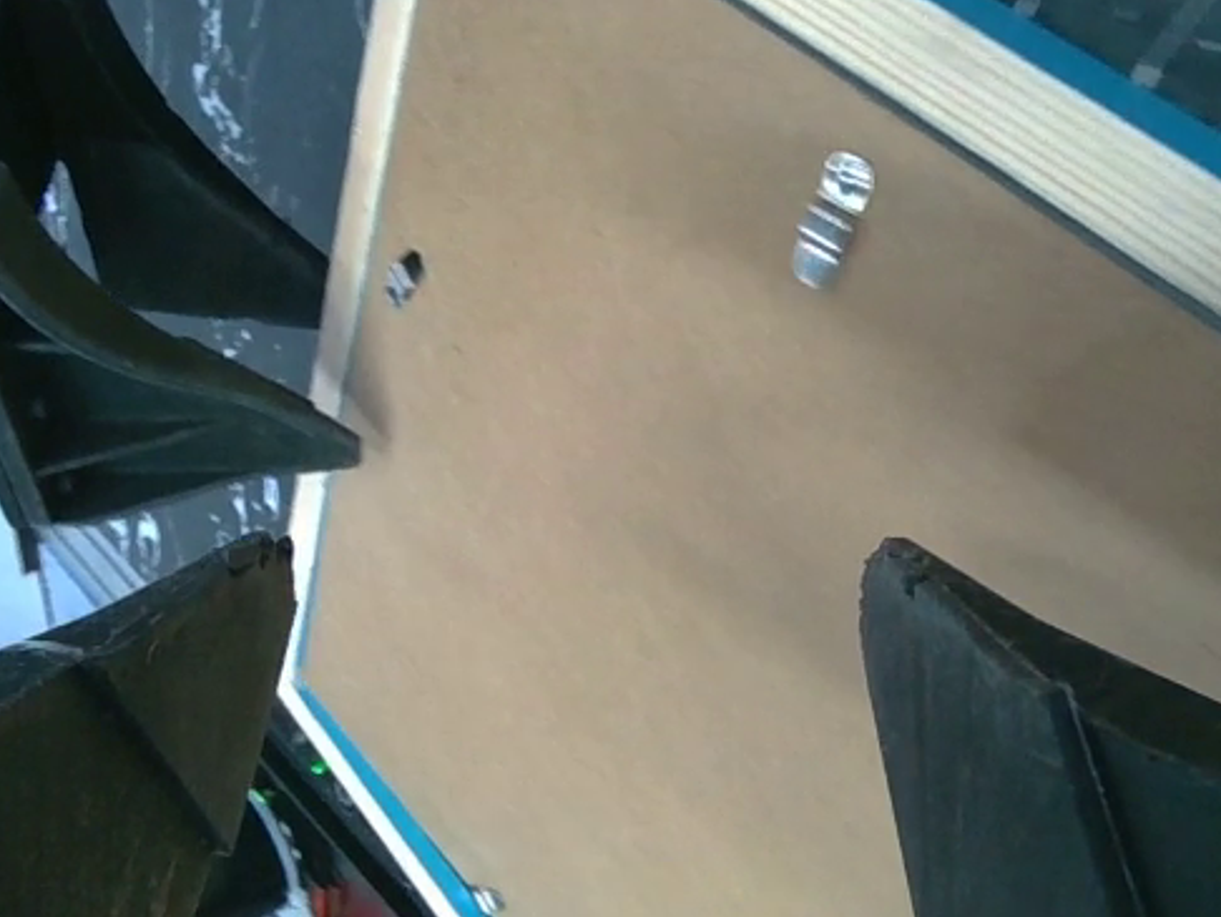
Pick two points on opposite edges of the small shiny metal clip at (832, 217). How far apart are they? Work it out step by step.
Real size ≈ 2.5 cm
Edges: (805, 285), (857, 157)
Size in pixels = sqrt((857 - 805)^2 + (285 - 157)^2) = 138 px
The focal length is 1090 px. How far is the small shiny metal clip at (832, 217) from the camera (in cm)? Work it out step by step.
Depth = focal length * real size / size in pixels = 1090 * 2.5 / 138 = 19.7 cm
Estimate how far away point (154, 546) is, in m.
0.533
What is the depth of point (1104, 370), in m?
0.167
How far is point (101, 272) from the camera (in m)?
0.299
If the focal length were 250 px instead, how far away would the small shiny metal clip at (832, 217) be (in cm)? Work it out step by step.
Depth = focal length * real size / size in pixels = 250 * 2.5 / 138 = 4.5 cm
